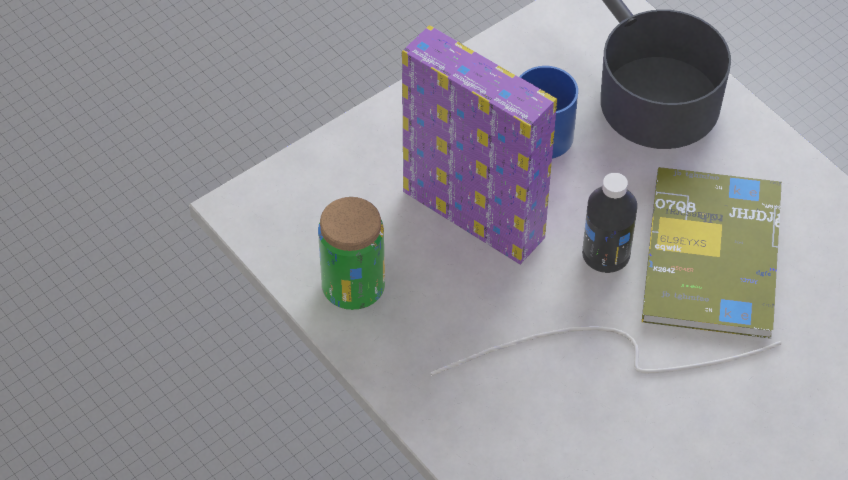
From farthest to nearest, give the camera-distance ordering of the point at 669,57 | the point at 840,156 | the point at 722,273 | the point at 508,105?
the point at 840,156
the point at 669,57
the point at 722,273
the point at 508,105

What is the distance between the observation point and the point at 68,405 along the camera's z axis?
3265mm

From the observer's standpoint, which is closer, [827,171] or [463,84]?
[463,84]

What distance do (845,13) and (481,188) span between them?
1.500 meters

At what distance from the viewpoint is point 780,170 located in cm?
267.6

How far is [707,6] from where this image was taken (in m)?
3.792

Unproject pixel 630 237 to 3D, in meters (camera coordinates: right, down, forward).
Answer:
(0.262, -0.003, 2.536)

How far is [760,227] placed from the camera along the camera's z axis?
8.522 ft

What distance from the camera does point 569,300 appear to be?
2.551 m

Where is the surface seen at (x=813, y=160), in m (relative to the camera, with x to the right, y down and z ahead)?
(0.523, -0.107, 2.687)

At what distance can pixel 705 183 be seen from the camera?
2.640 metres

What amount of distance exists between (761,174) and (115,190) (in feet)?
4.304

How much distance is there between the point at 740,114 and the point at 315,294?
2.115ft

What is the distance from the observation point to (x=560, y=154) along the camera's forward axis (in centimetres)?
268.8

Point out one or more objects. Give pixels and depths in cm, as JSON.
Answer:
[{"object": "box", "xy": [476, 143], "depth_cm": 245.7}, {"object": "jar", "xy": [351, 253], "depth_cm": 244.1}]

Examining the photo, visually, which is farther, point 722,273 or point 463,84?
point 722,273

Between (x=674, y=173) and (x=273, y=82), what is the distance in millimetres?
1211

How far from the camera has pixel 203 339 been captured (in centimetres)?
334.2
